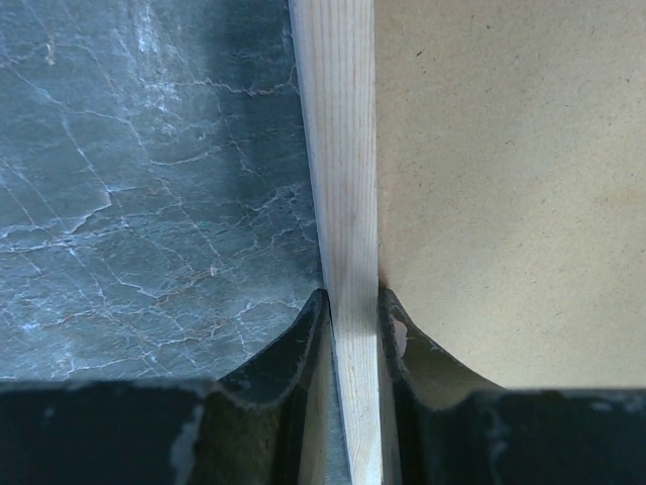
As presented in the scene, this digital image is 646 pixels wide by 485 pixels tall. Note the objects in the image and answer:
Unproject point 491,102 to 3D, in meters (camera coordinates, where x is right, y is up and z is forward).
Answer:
(0.045, 0.037, 0.113)

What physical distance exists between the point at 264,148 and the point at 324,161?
0.055ft

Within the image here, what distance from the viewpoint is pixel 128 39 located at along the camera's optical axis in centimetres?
9.9

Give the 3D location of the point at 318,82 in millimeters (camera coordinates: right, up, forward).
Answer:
(-1, 38, 103)

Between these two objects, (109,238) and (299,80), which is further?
(109,238)

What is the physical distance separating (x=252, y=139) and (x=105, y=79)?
3.5cm

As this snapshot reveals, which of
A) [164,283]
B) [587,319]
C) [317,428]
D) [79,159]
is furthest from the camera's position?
[587,319]

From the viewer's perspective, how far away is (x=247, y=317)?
0.161 metres

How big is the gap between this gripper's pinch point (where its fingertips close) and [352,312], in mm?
5

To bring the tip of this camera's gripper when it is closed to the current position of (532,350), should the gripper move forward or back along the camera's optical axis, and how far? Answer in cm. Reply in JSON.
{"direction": "forward", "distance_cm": 4.1}

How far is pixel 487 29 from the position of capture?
101 millimetres

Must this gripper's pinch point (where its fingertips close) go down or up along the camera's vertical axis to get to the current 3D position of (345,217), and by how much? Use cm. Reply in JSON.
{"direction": "up", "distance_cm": 2.6}

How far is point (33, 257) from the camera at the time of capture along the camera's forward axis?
13.2cm

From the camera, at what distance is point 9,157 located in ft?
0.368

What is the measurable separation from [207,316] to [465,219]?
0.095 meters

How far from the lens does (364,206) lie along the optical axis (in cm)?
12.6

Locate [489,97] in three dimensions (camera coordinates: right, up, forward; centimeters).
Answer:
(4.4, 3.8, 11.2)

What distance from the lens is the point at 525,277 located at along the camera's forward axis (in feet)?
0.521

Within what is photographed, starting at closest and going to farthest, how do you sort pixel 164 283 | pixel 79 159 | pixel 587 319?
pixel 79 159 → pixel 164 283 → pixel 587 319

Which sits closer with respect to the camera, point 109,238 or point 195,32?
point 195,32

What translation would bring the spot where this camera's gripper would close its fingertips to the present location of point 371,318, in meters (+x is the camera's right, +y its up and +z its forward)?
(0.006, -0.008, 0.005)

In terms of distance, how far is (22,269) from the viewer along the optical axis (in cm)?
13.4

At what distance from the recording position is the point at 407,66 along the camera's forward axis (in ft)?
0.345

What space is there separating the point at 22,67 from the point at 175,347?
0.331 feet

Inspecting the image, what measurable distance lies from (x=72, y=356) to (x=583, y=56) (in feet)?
0.613
